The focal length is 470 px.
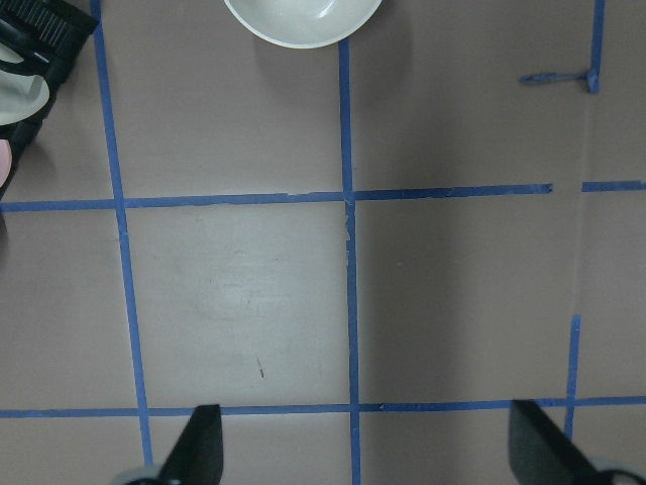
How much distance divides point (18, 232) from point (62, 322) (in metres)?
0.107

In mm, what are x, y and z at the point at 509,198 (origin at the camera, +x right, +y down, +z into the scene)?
(187, -44, 479)

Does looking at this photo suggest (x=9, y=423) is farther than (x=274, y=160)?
Yes

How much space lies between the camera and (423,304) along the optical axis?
503 millimetres

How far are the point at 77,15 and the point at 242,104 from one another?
0.575 feet

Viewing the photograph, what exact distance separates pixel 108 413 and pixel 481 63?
555 millimetres

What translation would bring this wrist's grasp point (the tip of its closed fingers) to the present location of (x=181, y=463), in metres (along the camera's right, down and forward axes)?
(-0.047, -0.005, -0.048)

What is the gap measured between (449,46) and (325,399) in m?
0.393

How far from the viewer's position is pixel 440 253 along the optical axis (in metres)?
0.492

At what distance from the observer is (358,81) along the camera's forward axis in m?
0.461

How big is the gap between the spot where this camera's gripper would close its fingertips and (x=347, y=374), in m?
0.372

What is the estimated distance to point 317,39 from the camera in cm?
42.1

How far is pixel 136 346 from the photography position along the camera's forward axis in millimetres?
520

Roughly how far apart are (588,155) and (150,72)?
1.463 feet

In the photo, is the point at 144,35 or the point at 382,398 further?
the point at 382,398

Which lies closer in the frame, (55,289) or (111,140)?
(111,140)

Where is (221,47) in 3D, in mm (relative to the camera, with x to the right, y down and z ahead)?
(-104, -190, 457)

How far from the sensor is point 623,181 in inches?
18.57

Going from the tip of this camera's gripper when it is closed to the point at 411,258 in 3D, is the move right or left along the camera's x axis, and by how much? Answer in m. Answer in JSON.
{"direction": "right", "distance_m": 0.077}

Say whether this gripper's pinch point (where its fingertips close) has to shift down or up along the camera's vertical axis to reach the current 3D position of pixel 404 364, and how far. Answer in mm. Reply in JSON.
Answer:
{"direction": "down", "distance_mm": 77}

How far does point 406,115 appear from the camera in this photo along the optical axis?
1.528 feet

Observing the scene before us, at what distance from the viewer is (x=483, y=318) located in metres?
0.504

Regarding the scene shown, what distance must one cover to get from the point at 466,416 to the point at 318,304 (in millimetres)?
213

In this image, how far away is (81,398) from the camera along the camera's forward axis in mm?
534

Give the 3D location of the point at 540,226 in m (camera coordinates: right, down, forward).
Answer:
(0.221, -0.015, 0.484)
